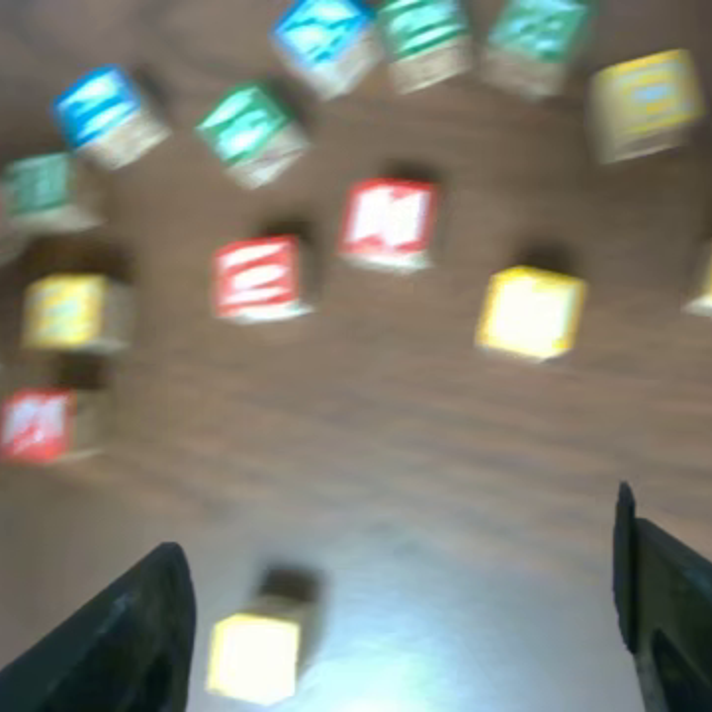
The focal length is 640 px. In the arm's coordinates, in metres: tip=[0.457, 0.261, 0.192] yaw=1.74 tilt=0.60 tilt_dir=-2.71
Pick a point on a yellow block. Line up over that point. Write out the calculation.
Yellow block: at (258, 653)
Where the gripper would land: (465, 495)
Offset right in the picture ≈ -0.084 m
Offset up in the picture ≈ -0.065 m
Picture right, in the arm's axes = (cos(yaw), sin(yaw)) = (cos(1.74), sin(1.74)) = (-0.168, 0.986)
Picture up, in the arm's axes = (-sin(yaw), cos(yaw)) = (-0.986, -0.168)
Move = offset right × picture right + offset up × picture up = -0.084 × (-0.168, 0.986) + (-0.065) × (-0.986, -0.168) = (0.078, -0.072) m
Goal = tip + move = (0.457, 0.261) + (0.078, -0.072) = (0.535, 0.189) m
Distance to move = √(0.078² + (-0.072)²) = 0.106 m
Lined up to begin with (within 0.02 m)? 0.106 ≥ 0.02, so no
